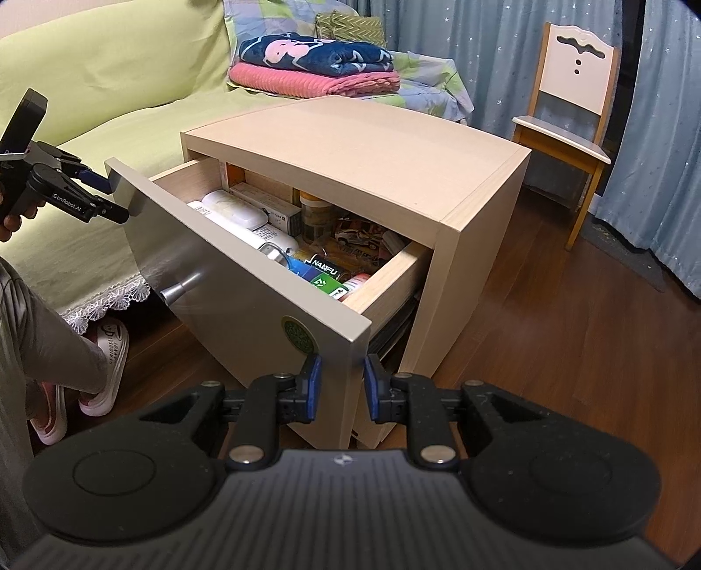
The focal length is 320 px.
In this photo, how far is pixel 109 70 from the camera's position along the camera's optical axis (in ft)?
2.284

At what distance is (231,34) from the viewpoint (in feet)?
2.994

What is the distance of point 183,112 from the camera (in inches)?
30.03

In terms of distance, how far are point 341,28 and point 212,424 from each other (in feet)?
4.991

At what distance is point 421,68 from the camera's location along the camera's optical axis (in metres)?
1.313

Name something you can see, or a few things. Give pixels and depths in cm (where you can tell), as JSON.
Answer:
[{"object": "NANFU battery pack", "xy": [324, 268], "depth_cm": 35.6}, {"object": "light wood nightstand", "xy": [351, 162], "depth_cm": 30.1}, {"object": "white case", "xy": [237, 208], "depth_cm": 39.2}, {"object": "metal knob", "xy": [175, 292]}, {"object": "wooden floor", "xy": [570, 329], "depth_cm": 78.1}, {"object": "small chair", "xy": [565, 101], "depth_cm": 107.3}]

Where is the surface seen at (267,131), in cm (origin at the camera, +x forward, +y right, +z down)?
(37.9, -9.8, -18.8)

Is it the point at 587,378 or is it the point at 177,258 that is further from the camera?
the point at 587,378

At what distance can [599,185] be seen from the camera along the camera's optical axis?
1.214 m

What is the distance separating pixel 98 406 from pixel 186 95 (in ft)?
3.557

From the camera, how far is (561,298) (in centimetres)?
88.1

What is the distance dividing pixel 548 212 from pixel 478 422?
1603 mm

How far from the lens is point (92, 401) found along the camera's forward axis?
21.22 inches

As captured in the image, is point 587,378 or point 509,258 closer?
point 587,378

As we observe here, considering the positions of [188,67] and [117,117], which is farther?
[188,67]

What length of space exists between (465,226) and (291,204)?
0.800ft

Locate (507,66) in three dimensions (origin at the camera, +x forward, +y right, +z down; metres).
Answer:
(1.154, 0.762, -0.995)

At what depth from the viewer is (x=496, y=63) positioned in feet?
3.889
